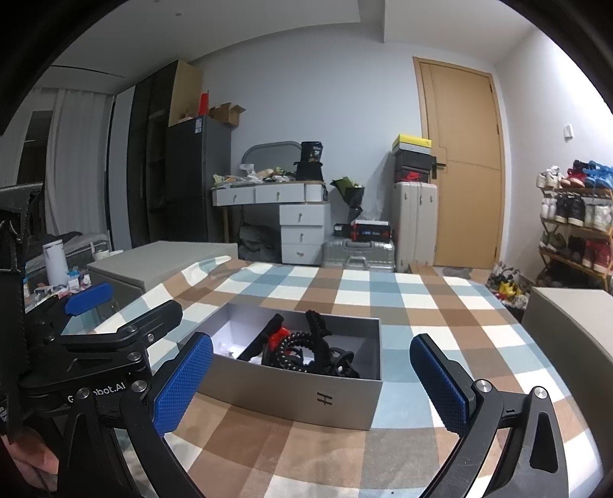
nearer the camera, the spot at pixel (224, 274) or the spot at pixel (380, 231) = spot at pixel (224, 274)
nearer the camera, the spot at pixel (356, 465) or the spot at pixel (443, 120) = spot at pixel (356, 465)
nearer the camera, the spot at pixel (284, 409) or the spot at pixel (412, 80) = spot at pixel (284, 409)
